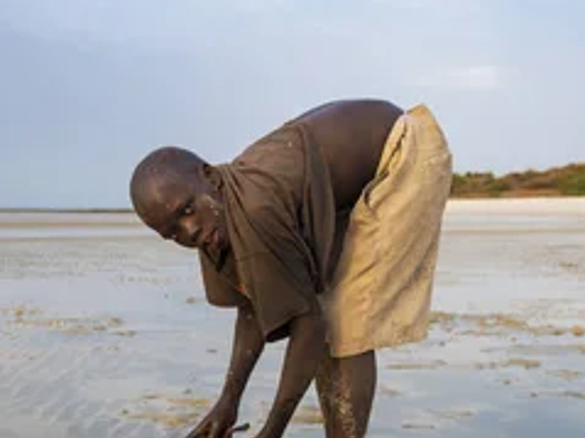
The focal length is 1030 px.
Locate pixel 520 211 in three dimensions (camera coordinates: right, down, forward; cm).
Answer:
(1069, -31, 4901)

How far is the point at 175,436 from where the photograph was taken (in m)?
5.23

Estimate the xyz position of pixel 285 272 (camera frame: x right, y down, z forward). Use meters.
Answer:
(-0.02, 0.18, 3.40)

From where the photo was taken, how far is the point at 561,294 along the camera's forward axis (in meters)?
12.2

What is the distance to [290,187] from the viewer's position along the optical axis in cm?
350

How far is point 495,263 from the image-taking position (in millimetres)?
17579

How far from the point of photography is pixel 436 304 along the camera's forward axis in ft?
36.6

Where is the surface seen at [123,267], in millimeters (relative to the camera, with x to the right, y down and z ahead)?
(-2718, 791, 16456)

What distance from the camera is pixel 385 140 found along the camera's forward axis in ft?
13.2

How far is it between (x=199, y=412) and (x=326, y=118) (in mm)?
2483

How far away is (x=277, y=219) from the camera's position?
3.39 m

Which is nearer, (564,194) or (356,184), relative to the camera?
(356,184)

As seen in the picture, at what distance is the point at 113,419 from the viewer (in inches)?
220

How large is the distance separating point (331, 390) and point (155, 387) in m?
2.66

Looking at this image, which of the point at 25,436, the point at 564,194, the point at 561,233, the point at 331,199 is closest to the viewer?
the point at 331,199

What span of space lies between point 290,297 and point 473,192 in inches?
2391

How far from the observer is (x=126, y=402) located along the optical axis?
602 cm

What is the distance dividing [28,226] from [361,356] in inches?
1364

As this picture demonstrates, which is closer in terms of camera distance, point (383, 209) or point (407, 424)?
point (383, 209)

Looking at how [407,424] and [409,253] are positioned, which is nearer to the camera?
[409,253]

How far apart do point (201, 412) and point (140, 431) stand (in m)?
0.57

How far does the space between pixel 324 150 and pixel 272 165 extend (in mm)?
343

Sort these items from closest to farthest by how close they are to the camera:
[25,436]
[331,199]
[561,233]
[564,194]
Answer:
[331,199] → [25,436] → [561,233] → [564,194]
